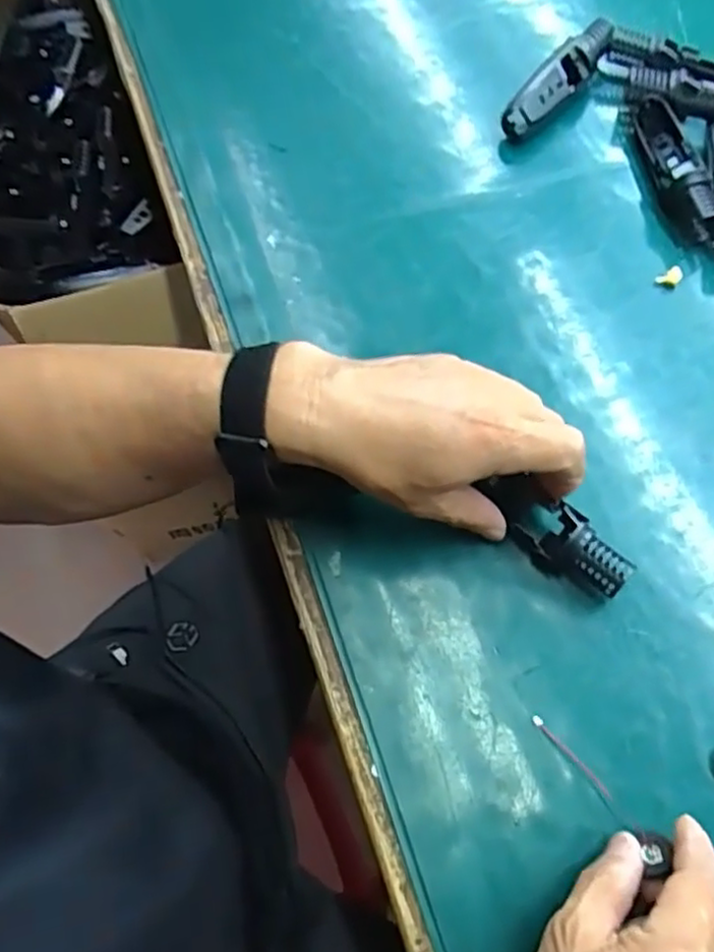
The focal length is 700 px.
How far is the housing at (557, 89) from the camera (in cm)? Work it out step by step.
Edge pixels: (610, 22), (506, 140)
Real size: about 11.7 cm
Size in pixels = sqrt((610 - 506)^2 + (140 - 22)^2) = 157 px
Distance from the camera = focal length * real size / size in pixels = 700 * 11.7 / 157 = 52.2 cm
